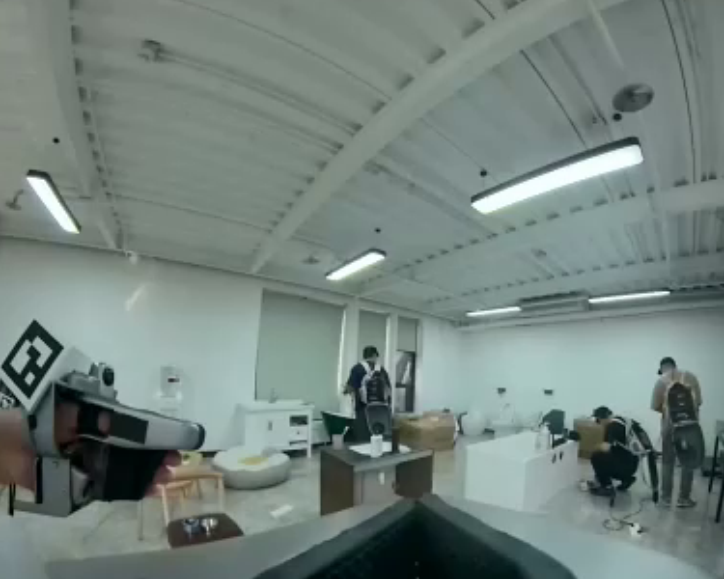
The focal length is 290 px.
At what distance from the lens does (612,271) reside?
3.244 metres

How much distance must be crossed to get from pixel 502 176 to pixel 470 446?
2.629 meters

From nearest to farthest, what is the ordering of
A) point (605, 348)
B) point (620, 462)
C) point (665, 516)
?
point (665, 516), point (620, 462), point (605, 348)

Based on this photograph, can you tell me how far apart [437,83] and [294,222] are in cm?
193.8

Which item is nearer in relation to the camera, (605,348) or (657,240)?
(657,240)

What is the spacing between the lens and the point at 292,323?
494.1 centimetres

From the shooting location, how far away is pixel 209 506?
2.210 m

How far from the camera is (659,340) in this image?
3.228 metres

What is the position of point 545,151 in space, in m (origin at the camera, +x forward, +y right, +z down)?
(1.808, 1.253, -1.058)

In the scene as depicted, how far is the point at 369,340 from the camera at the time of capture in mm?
5734

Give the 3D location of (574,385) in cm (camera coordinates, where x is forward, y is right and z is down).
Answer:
(429.1, 393.2, 165.4)

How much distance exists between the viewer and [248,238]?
12.415ft

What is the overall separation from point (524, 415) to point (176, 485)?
5768 millimetres

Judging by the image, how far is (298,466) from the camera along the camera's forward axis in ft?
11.807

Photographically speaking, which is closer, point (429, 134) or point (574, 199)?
point (429, 134)

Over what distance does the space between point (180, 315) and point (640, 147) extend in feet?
16.698

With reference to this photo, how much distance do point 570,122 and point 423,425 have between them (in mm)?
4511

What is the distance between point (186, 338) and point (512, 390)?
6098 millimetres

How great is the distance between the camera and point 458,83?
1.286 metres

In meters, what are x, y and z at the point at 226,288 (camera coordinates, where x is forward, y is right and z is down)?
(4.454, -2.072, -0.063)

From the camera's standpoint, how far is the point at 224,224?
3411 mm

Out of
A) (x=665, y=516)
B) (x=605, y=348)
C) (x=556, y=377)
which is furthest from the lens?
(x=556, y=377)
